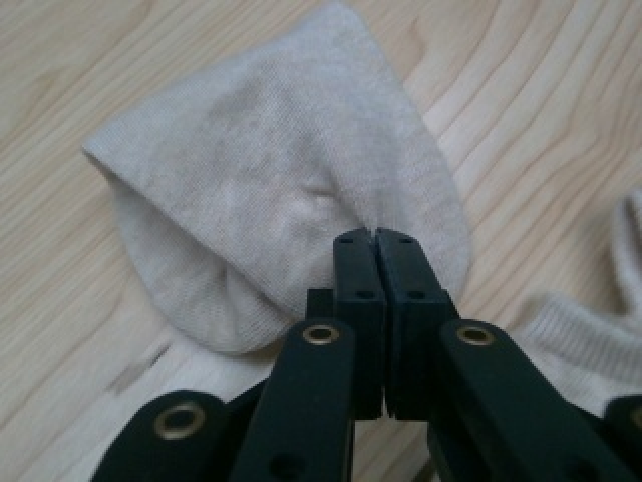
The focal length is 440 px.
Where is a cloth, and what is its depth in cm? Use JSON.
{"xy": [277, 155], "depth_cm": 10.2}
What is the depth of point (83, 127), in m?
0.15
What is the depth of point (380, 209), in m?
0.10
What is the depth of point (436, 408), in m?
0.07
